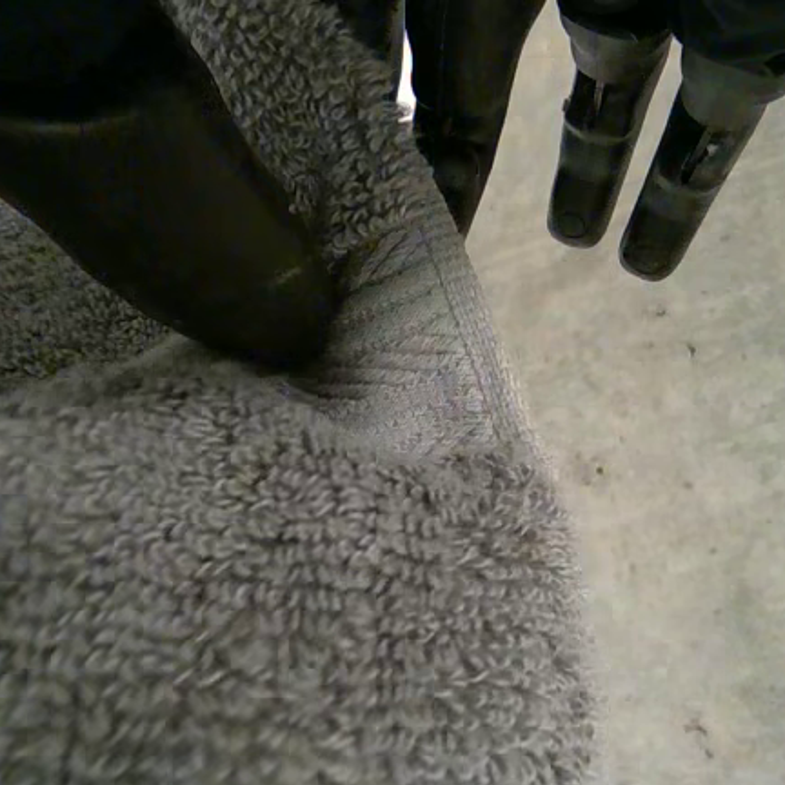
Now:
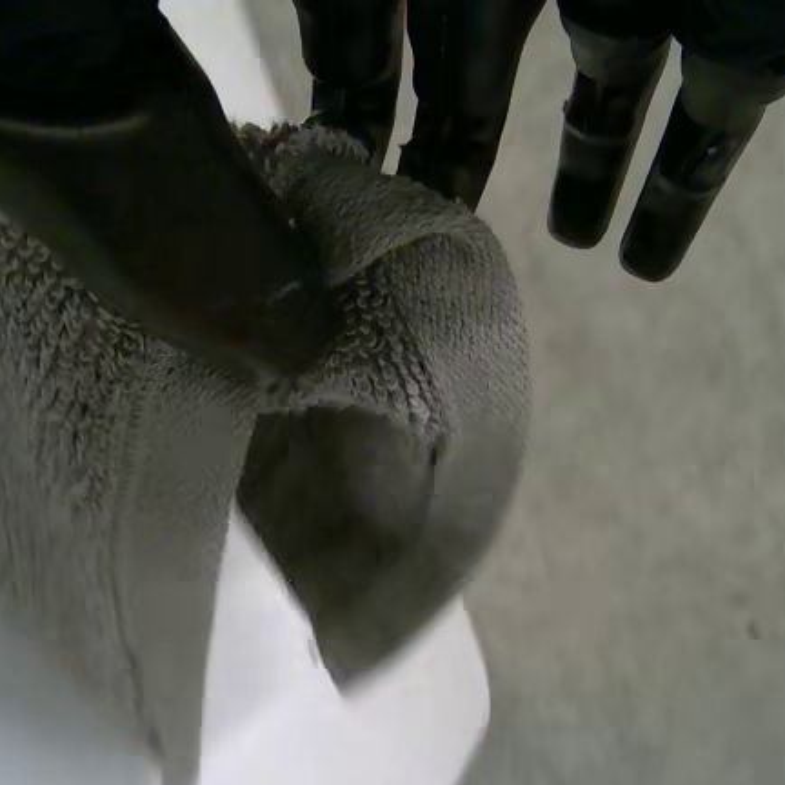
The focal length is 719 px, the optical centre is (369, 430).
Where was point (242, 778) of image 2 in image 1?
out of view
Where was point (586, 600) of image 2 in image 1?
out of view
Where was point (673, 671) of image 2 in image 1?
out of view
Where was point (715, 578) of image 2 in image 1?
out of view
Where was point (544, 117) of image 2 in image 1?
[774, 441]
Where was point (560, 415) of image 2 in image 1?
[748, 774]
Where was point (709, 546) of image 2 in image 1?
out of view
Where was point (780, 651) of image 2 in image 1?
out of view
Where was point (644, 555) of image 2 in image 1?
out of view
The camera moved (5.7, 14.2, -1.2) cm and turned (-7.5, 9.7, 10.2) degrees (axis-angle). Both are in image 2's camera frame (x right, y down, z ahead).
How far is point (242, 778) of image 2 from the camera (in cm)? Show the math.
Same point in image 1: out of view, so can't triangulate
Depth ≈ 30.8 cm
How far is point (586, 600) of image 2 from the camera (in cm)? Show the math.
Same point in image 1: out of view, so can't triangulate
Depth ≈ 58.3 cm
